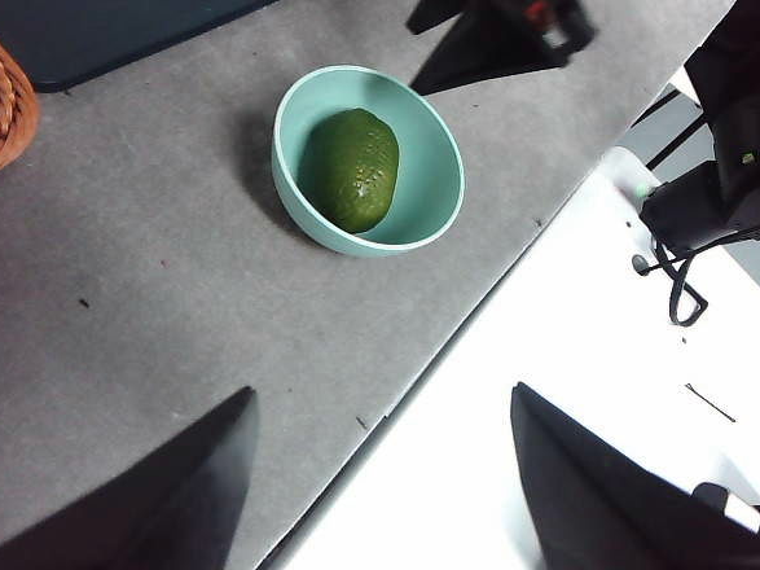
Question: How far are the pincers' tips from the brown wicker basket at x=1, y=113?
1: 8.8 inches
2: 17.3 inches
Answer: 1

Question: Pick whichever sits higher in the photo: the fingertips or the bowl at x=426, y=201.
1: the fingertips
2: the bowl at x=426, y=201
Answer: 2

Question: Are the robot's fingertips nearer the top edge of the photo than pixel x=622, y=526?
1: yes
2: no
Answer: 1

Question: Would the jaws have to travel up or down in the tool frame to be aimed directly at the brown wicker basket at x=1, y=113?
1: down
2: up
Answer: 2

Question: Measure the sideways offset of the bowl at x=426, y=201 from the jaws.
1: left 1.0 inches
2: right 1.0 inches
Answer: 2

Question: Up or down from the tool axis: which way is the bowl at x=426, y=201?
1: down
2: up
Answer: 1

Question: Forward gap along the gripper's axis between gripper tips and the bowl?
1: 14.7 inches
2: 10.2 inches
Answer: 2

